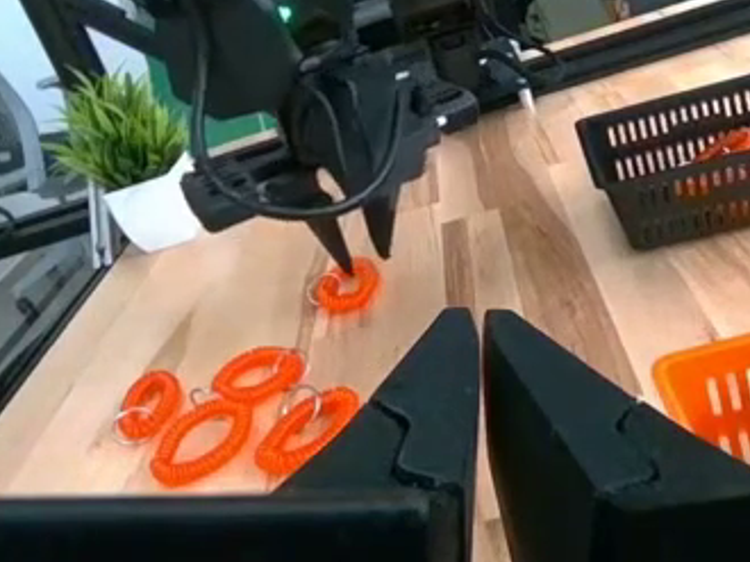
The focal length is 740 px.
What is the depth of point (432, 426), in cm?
6.8
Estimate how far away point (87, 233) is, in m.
0.812
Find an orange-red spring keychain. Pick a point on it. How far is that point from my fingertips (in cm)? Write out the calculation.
Where the fingertips would meet: pixel (489, 335), depth ≈ 10.9 cm
Orange-red spring keychain: pixel (342, 299), depth ≈ 48.9 cm
Ahead = object depth − fingertip depth = 48.9 − 10.9 = 38.0 cm
Right of the fingertips ≈ -6.1 cm
Down from the fingertips ≈ 4.0 cm
Straight-line distance = √(ahead² + right² + down²) = √(38.0² + (-6.1)² + 4.0²) = 38.7 cm
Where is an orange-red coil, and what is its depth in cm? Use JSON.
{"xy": [173, 472], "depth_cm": 37.6}
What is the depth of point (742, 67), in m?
0.651
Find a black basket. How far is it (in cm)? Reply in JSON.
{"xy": [680, 199], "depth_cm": 41.1}
